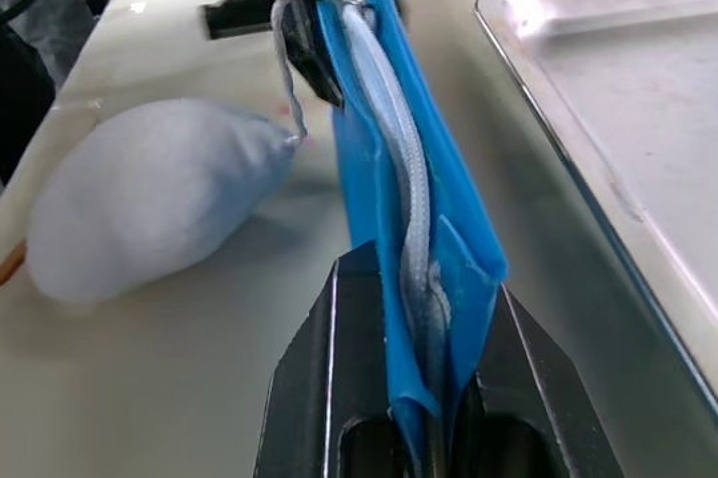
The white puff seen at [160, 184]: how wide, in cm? A grasp on the white puff seen at [160, 184] requires a jaw opening of about 5.4 cm.
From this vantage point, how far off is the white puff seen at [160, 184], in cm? The white puff seen at [160, 184] lies at roughly 15.4 cm from the camera.
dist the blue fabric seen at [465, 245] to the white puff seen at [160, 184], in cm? The actual distance between the blue fabric seen at [465, 245] and the white puff seen at [160, 184] is close to 11.3 cm.
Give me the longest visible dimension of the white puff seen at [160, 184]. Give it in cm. The estimate for the length of the white puff seen at [160, 184] is 8.0 cm.
